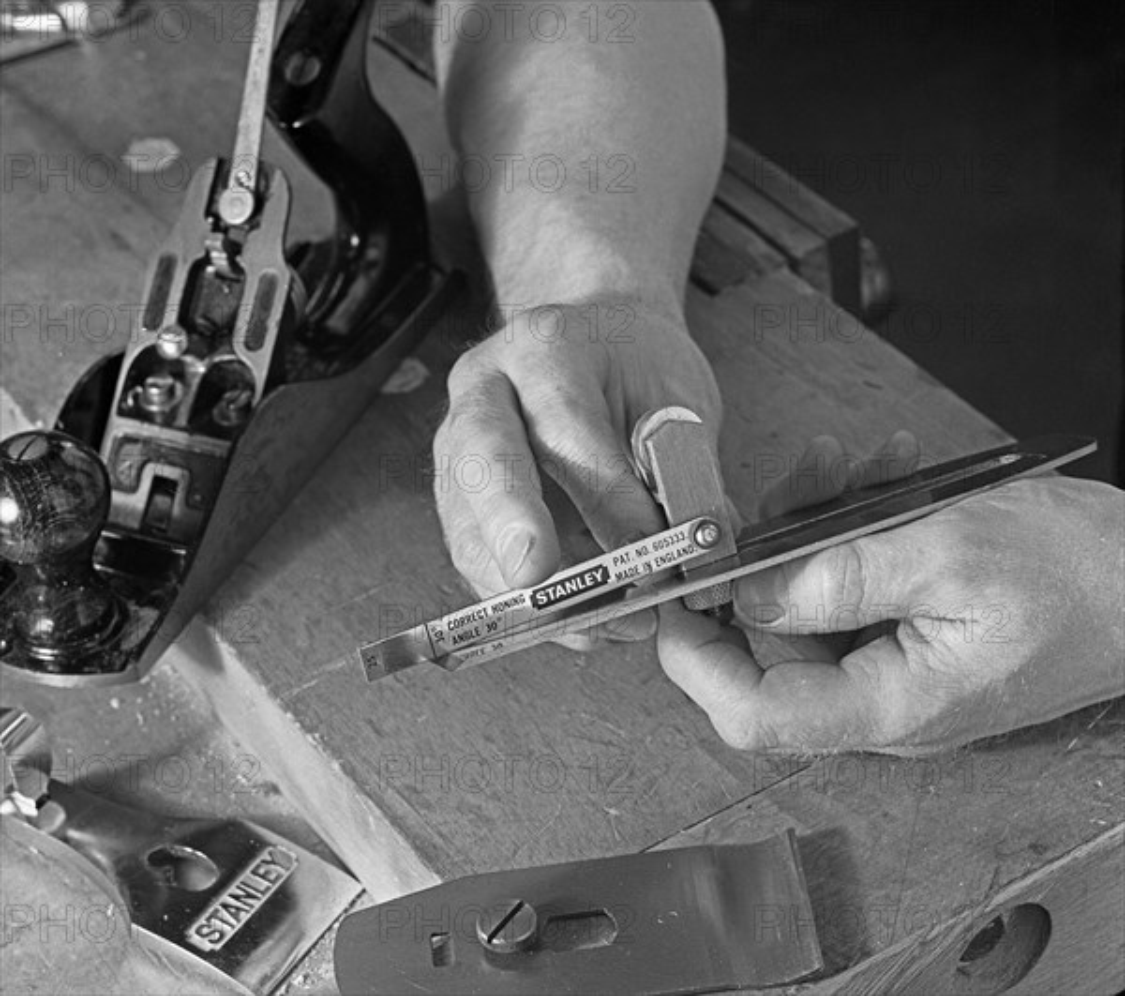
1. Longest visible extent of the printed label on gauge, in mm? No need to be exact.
82
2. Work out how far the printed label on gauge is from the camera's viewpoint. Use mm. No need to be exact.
678
